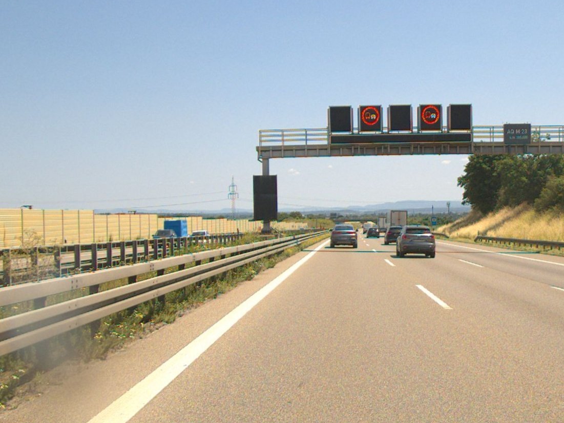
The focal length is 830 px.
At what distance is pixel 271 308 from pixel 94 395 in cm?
786

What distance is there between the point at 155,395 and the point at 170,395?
0.13m

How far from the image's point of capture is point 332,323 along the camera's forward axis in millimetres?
12775

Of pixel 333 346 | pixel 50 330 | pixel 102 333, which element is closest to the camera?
pixel 50 330

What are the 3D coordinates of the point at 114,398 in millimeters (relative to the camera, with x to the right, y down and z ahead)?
(-1436, 1535, 7276)

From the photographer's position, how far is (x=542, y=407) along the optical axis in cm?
680

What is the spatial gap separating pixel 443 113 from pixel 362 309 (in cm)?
3871

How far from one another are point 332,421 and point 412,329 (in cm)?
589

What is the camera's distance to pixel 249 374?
27.9 ft

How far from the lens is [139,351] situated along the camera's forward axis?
10184mm

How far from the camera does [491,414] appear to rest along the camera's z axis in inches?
260

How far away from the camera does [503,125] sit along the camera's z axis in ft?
171

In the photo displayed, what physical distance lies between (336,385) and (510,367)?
226 cm

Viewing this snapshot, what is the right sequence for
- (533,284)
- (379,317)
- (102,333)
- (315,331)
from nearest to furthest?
1. (102,333)
2. (315,331)
3. (379,317)
4. (533,284)

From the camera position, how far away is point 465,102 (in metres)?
51.7

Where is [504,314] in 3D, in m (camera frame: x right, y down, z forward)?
(3.89, 1.72, 14.16)

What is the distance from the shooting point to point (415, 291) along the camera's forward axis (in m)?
19.1

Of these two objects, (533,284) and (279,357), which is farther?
(533,284)

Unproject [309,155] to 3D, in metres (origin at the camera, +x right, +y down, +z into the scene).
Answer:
(1.77, -3.42, 53.21)

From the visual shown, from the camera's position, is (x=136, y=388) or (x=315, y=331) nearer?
(x=136, y=388)

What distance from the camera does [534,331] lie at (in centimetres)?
1189

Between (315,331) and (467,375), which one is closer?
(467,375)

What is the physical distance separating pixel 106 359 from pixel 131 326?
1784 millimetres
